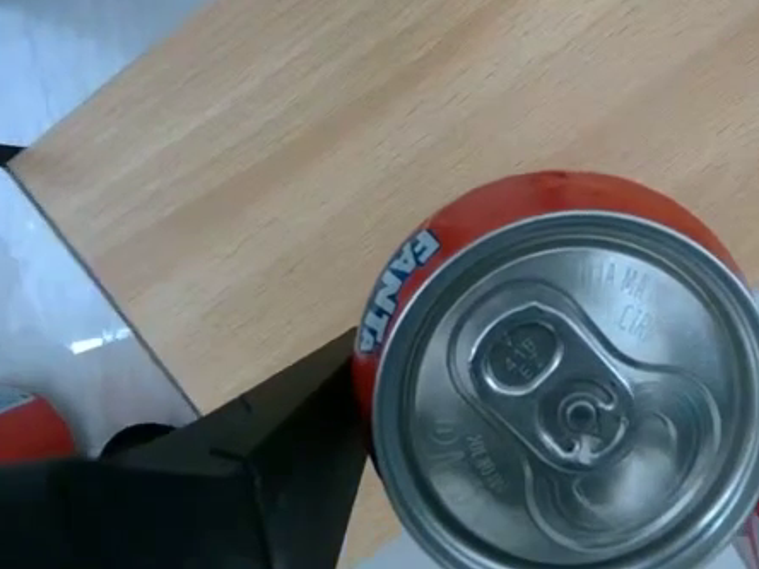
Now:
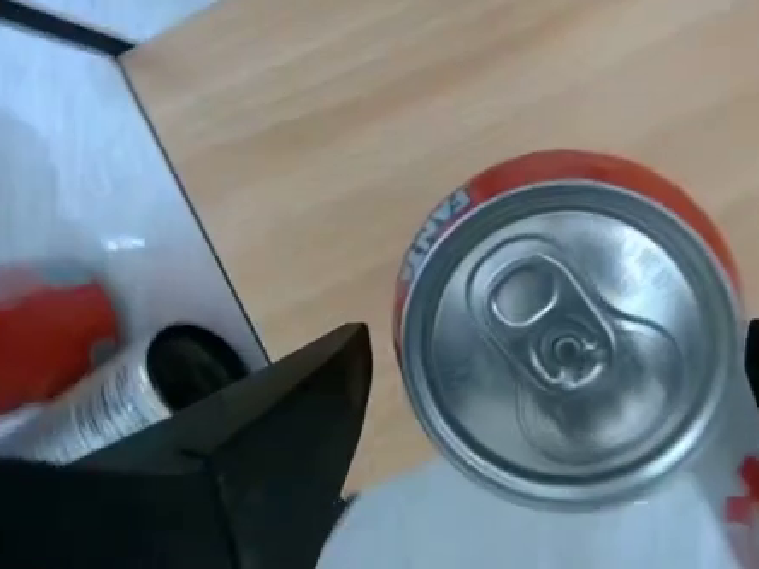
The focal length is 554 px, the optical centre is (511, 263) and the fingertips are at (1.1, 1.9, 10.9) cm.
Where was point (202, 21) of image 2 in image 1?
[84, 113]
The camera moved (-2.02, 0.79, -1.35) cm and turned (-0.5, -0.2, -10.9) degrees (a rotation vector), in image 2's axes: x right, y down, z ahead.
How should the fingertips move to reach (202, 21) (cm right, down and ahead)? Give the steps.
Same point in image 1: (84, 113)
Lens distortion: small
Corrected for the turn = (84, 113) rotated by (0.5, 0.2, 10.9) degrees = (122, 30)
Shift in x = 122 - 202 = -80 px
Pixels from centre = 122 - 511 = -389 px
Depth = (focal length * move right - pixels from centre * move ahead) / shift = (554 * (-2.02) - (-389) * (-1.35)) / (-80) = (-1119.08 - 525.15) / (-80) = -1644.23 / (-80) = 20.6 cm
Right of the camera: about -11.7 cm
Down from the camera: about -9.1 cm
From the fingertips = (right, down, depth) - fingertips = (-11.7, -9.1, 20.6) - (1.1, 1.9, 10.9) = (-12.8, -11.0, 9.7) cm
Would closing now pinch that exact spot? no
